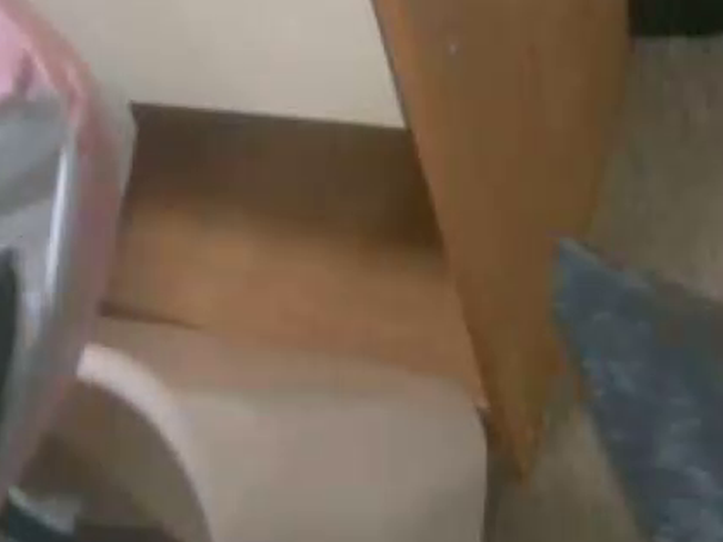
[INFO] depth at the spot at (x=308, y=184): 74 centimetres
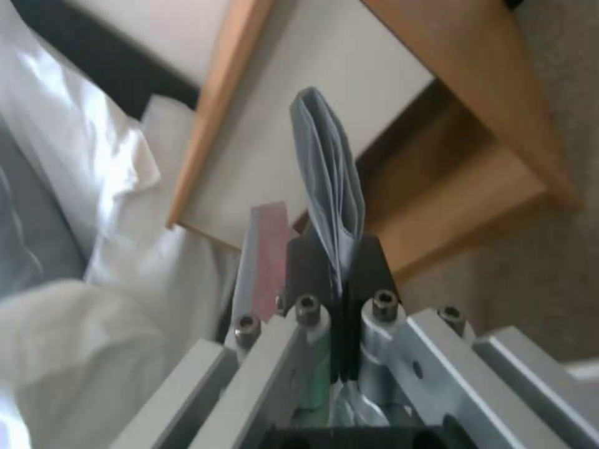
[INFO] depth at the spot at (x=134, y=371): 41 centimetres
